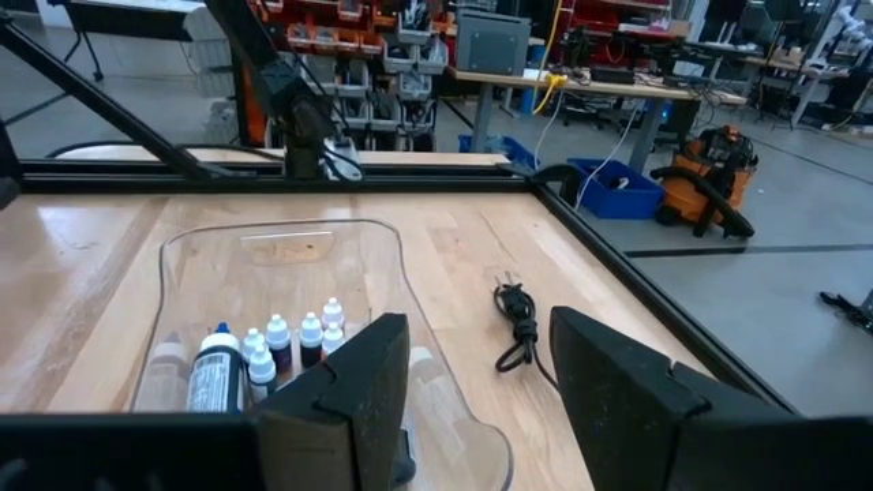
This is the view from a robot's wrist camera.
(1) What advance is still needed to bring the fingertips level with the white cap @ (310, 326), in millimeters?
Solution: Still 197 mm.
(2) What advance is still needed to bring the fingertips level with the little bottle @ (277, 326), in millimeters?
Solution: Still 189 mm.
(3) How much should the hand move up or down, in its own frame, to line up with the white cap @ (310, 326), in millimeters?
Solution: You'd move 116 mm down.
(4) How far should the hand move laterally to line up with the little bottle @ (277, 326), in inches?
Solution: Probably 5.1 in left.
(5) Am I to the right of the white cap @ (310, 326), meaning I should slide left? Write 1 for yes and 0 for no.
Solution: 1
